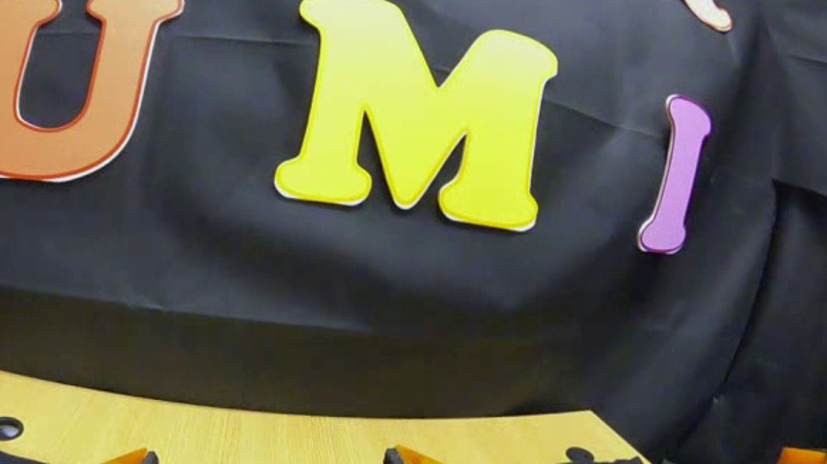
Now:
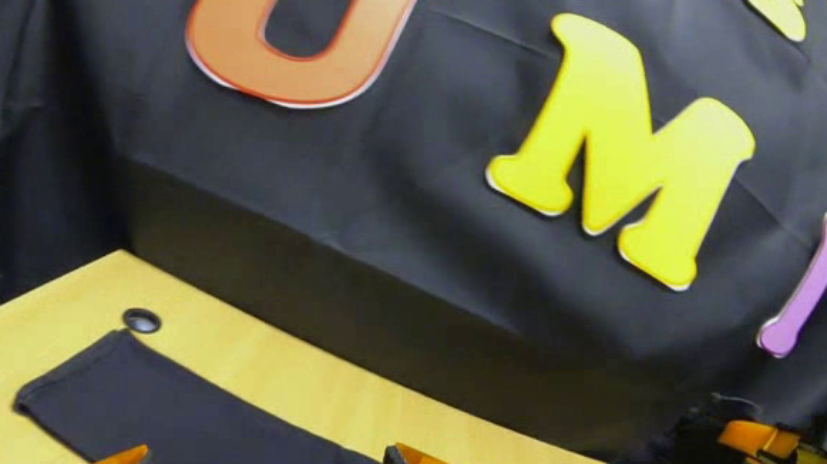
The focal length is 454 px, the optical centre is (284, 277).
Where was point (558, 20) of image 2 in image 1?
[306, 4]
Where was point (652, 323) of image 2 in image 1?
[511, 272]
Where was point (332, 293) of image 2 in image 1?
[171, 349]
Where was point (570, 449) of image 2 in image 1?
[487, 415]
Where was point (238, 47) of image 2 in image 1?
[1, 133]
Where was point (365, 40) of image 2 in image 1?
[117, 88]
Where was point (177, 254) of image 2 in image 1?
[20, 354]
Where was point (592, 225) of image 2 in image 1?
[404, 199]
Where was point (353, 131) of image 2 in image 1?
[132, 185]
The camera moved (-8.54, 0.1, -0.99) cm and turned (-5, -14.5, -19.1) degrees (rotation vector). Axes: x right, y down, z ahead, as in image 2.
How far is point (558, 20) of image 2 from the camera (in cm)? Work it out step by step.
In image 1: (306, 4)
Lens distortion: too large to triangulate
Estimated depth ≈ 40.9 cm
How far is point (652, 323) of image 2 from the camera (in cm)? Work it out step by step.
In image 1: (511, 272)
Lens distortion: too large to triangulate
Estimated depth ≈ 49.4 cm
